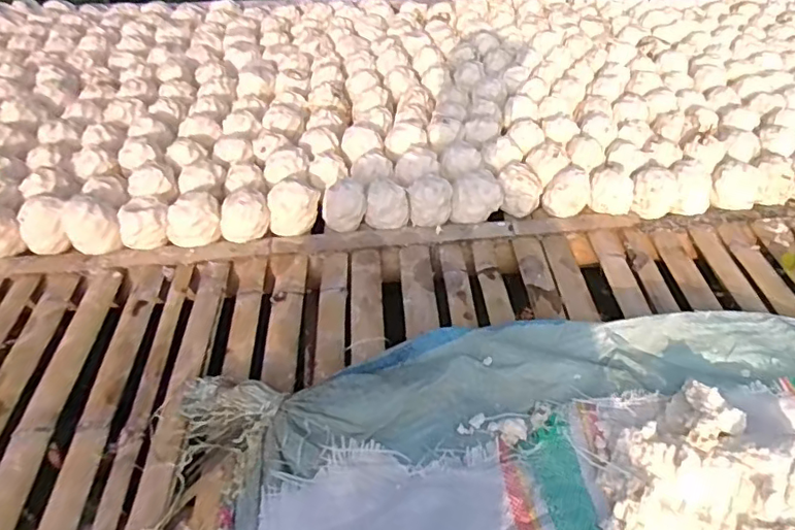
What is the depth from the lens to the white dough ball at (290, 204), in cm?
103.1
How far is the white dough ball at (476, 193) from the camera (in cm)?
107.9
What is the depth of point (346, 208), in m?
1.007
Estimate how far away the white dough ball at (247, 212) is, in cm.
101.2
